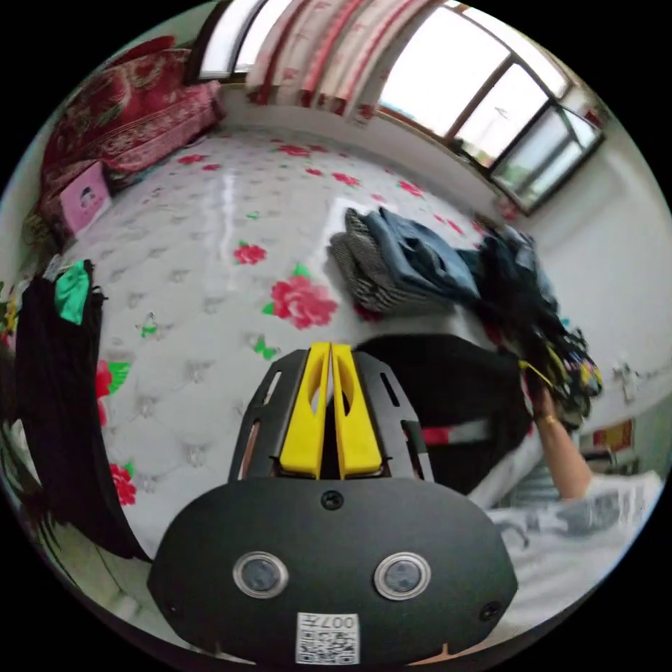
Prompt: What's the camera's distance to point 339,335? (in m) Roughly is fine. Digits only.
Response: 0.42

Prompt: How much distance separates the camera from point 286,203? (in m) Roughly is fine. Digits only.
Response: 0.57

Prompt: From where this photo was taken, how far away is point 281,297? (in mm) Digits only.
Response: 412

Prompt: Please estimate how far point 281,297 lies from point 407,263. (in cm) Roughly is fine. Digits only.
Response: 27

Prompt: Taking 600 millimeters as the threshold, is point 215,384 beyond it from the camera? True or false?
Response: false

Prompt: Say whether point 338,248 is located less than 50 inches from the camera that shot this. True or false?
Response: true

